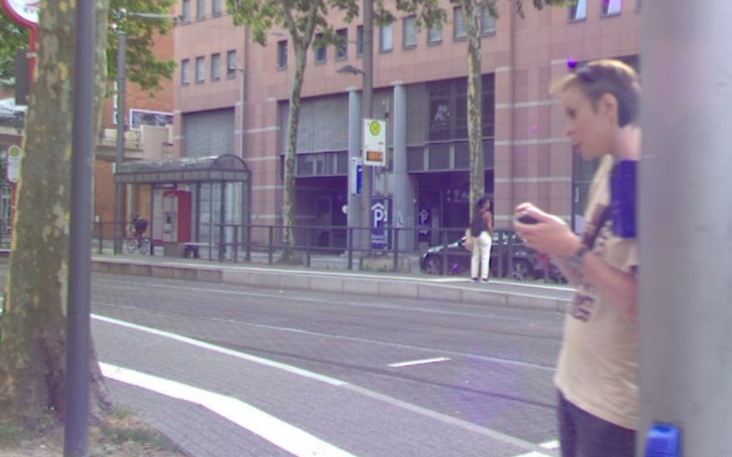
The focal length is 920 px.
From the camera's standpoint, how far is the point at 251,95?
149 ft

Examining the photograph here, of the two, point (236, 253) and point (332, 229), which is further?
point (332, 229)

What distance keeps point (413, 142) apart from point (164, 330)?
83.2 feet

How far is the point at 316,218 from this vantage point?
4540 centimetres

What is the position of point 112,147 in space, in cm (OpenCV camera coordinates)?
(-1336, -428, 5155)

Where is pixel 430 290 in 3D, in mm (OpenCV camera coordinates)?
(1206, 1071, 16539)

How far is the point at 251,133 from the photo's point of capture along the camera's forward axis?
4545 centimetres

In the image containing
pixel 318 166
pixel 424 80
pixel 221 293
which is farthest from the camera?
pixel 318 166

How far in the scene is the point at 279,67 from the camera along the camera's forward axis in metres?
43.8

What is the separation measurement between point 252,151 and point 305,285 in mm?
27141

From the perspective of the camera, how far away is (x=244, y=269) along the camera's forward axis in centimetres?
2250

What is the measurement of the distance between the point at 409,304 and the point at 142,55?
75.3 ft

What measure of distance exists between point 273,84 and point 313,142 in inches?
151

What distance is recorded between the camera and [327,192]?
45850mm

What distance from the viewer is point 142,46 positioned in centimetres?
3487

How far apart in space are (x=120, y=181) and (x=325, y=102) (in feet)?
70.5

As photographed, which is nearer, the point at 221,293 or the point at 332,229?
the point at 221,293

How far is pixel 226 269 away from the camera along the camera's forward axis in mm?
22303

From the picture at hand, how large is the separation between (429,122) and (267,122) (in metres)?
10.2

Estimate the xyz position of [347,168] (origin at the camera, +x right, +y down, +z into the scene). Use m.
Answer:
(-0.69, -2.55, 40.57)

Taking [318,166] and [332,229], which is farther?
[332,229]

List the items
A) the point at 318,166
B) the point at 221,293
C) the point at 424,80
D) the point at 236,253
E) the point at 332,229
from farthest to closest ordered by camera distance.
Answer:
the point at 332,229 > the point at 318,166 > the point at 424,80 > the point at 236,253 > the point at 221,293

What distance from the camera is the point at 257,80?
1776 inches
